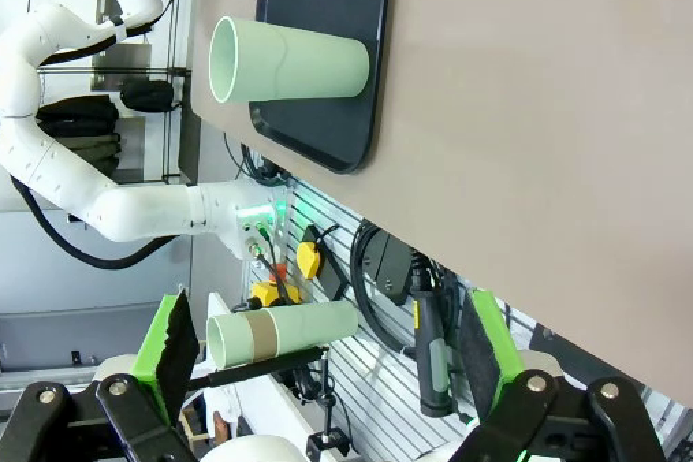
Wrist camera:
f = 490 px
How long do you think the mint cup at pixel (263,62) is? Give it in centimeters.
Roughly 17.3 centimeters
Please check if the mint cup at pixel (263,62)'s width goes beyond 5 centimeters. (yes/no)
Yes
